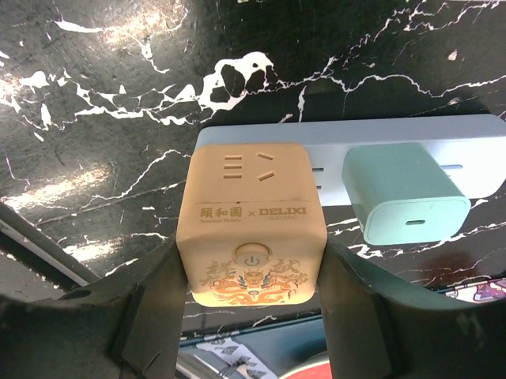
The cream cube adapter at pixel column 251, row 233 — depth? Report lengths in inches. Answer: Roughly 4.3 inches.
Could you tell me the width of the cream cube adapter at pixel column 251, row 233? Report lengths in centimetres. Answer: Somewhere near 5.4 centimetres.
